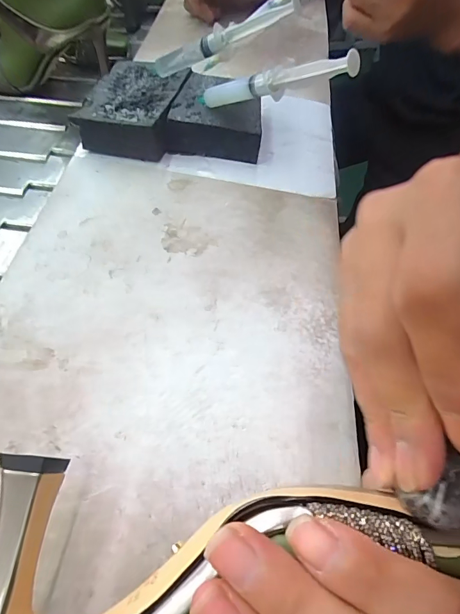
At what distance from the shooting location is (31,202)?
41.5 cm

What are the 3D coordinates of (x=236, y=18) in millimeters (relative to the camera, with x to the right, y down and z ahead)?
(9, -439, 597)

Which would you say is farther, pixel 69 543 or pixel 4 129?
pixel 4 129

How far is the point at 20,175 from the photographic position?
1.432ft

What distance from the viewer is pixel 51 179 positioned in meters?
0.44

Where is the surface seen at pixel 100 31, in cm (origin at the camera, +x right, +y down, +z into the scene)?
(-16.5, -35.1, 49.9)

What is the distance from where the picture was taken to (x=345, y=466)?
0.728ft

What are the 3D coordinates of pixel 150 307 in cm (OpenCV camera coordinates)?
(-5.5, 0.1, 27.2)

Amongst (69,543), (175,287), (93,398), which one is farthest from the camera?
(175,287)

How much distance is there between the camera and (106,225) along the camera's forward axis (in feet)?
1.05

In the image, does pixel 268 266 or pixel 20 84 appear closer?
pixel 268 266

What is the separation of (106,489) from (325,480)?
11.9 centimetres

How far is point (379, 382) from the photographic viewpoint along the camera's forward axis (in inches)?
5.31

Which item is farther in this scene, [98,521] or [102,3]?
[102,3]

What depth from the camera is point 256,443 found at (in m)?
0.23

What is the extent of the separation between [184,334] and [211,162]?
19.2 cm

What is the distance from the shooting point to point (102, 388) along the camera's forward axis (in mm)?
238

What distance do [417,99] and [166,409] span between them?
31.84 inches

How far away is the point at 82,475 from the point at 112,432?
1.02 inches

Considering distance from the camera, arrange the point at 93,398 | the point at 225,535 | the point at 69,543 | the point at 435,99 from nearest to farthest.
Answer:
the point at 225,535
the point at 69,543
the point at 93,398
the point at 435,99

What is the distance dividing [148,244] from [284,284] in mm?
110

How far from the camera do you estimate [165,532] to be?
0.656 feet

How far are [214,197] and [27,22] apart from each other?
366 millimetres
